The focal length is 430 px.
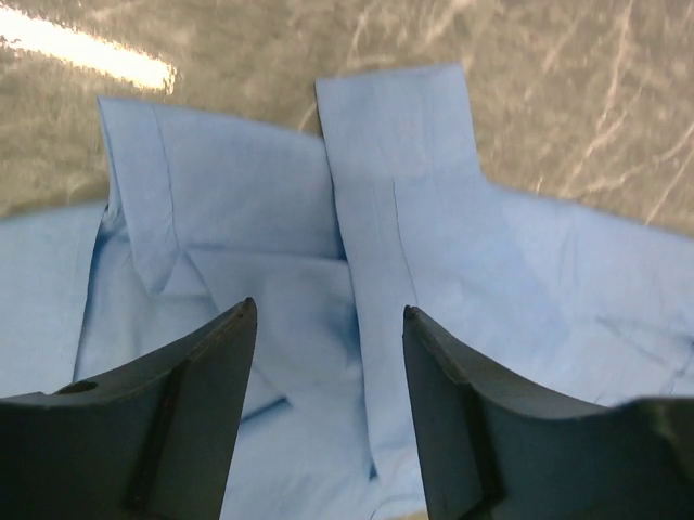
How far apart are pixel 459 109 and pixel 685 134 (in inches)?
9.29

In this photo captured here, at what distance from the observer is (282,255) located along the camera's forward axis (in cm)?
23.6

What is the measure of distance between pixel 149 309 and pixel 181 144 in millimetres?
82

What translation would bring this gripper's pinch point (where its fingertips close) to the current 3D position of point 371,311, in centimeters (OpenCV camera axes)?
(2.1, 1.1, 10.3)

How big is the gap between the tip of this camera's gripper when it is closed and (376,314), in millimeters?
109

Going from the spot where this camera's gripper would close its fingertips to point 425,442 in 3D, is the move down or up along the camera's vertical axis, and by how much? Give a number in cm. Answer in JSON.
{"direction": "down", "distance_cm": 2.8}

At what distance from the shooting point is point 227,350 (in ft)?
0.37

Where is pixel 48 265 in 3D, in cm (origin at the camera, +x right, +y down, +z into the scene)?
(-12.9, 0.1, 18.2)

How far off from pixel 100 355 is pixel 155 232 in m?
0.07

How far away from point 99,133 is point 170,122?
1.30 inches

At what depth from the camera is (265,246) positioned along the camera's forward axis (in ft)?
0.76

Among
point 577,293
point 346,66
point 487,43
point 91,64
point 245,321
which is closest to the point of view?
point 245,321

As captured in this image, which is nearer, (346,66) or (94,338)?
(94,338)

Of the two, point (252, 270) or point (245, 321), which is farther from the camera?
point (252, 270)

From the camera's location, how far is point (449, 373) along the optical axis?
3.42 inches

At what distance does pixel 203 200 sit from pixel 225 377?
11.8 centimetres

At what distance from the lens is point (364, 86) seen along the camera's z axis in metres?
0.23

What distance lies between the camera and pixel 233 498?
0.879ft

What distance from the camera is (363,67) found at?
0.23 metres

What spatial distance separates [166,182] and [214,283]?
0.05 metres

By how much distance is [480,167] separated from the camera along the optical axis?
27.6 centimetres

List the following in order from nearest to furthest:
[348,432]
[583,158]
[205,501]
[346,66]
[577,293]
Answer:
[205,501] → [346,66] → [348,432] → [583,158] → [577,293]

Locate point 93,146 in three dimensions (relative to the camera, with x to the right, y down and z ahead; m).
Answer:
(-0.114, -0.052, 0.190)

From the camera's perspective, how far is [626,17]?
289 mm

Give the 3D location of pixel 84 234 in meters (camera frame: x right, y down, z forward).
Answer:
(-0.112, -0.012, 0.181)

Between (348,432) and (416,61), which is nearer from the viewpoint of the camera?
(416,61)

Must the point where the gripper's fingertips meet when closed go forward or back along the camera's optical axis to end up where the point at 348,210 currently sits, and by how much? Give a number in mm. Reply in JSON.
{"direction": "forward", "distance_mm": 97}
